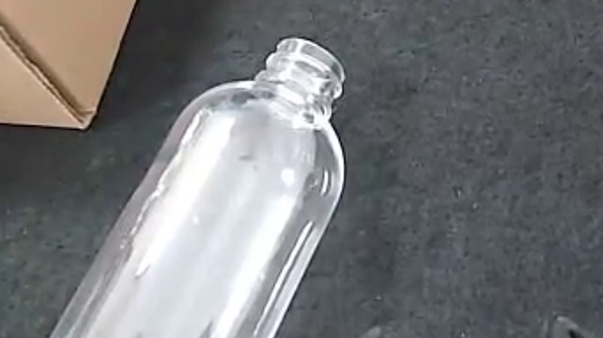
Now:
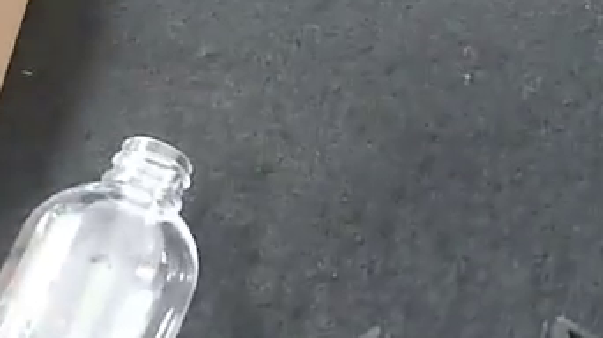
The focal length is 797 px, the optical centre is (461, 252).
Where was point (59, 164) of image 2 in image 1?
[199, 60]
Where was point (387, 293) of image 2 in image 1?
[527, 231]
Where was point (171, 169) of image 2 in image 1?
[324, 76]
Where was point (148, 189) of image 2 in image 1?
[302, 93]
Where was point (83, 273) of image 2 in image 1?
[231, 174]
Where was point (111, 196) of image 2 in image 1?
[264, 97]
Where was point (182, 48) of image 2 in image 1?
out of view
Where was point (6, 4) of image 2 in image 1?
out of view
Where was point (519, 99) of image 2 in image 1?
out of view
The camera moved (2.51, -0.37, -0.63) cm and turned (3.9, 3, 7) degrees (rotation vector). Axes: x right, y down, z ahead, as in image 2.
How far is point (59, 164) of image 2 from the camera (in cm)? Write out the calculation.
Same point in image 1: (199, 60)
Lens distortion: small
Without the rotation = (199, 60) rotated by (-3.9, -3, -7) degrees = (137, 149)
Parallax in x = 137 - 59 = 78 px
Pixels from centre = 137 - 461 = -324 px
Depth = (focal length × move right - pixels from centre × move ahead) / parallax = (797 × 2.51 - (-324) × (-0.63)) / 78 = (2000.47 - 204.12) / 78 = 1796.35 / 78 = 23.0 cm
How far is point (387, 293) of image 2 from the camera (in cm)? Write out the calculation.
Same point in image 1: (527, 231)
Lens distortion: small
Without the rotation = (527, 231) rotated by (-3.9, -3, -7) degrees = (485, 280)
Parallax in x = 485 - 387 = 98 px
Pixels from centre = 485 - 461 = 24 px
Depth = (focal length × move right - pixels from centre × move ahead) / parallax = (797 × 2.51 - 24 × (-0.63)) / 98 = (2000.47 - (-15.12)) / 98 = 2015.59 / 98 = 20.6 cm
